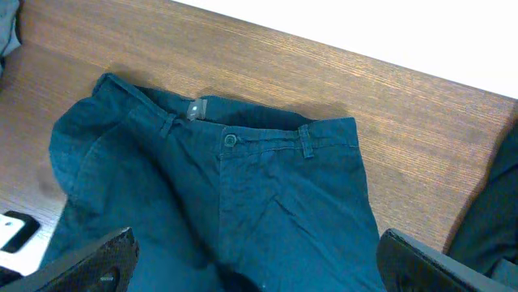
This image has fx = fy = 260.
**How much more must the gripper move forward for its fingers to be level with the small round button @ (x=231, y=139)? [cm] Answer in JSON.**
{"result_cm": 25.7}

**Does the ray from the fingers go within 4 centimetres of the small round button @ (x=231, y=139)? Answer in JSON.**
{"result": false}

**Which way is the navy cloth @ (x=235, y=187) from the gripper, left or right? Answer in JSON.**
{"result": "left"}

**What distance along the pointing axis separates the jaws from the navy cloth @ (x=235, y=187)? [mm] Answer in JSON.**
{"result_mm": 229}

